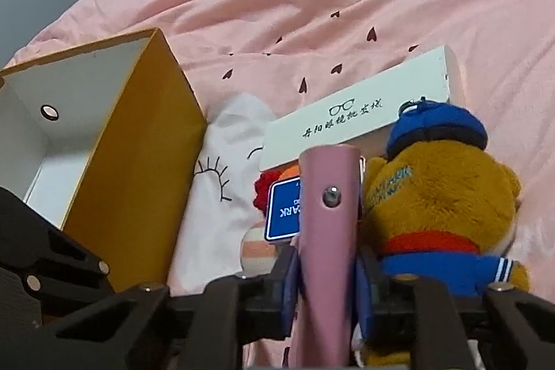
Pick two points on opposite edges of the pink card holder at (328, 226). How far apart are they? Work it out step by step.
Physical size ≈ 1.8 cm
Edge pixels: (298, 255), (355, 257)
Size in the image = √((355 - 298)² + (257 - 255)²) = 57 px
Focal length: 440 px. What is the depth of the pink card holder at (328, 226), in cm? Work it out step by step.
Distance from the camera = focal length · physical size / size in the image = 440 · 1.8 / 57 = 13.9 cm
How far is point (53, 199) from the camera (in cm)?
38.7
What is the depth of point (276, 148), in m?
0.332
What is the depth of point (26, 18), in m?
1.393
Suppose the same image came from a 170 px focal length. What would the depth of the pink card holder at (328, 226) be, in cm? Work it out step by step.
Distance from the camera = focal length · physical size / size in the image = 170 · 1.8 / 57 = 5.4 cm
